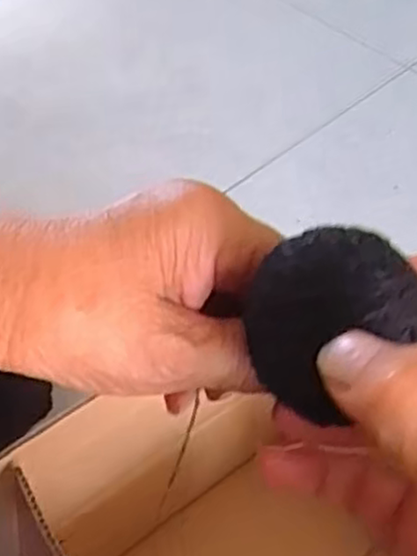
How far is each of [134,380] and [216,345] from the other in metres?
0.028

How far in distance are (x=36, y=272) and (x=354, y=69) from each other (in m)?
1.157

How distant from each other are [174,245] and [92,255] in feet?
0.082

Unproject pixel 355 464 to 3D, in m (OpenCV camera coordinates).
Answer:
(0.047, 0.057, 0.235)

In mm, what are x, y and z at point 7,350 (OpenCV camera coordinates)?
(-60, 21, 217)

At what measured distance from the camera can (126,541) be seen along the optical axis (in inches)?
24.54

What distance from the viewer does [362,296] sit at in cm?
18.9

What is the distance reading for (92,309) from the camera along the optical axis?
212 mm

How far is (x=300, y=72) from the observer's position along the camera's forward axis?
4.327 ft

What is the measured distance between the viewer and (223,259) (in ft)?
0.743

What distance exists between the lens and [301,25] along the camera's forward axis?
127.9 centimetres

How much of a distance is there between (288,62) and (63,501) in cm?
101.1

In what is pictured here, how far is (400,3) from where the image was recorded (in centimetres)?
130.6

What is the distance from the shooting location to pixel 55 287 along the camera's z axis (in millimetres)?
213

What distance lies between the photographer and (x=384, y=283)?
191mm

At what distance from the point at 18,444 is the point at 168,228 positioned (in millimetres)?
260

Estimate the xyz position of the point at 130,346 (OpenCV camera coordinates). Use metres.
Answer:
(-0.023, 0.019, 0.211)

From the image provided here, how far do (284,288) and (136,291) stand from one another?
47mm
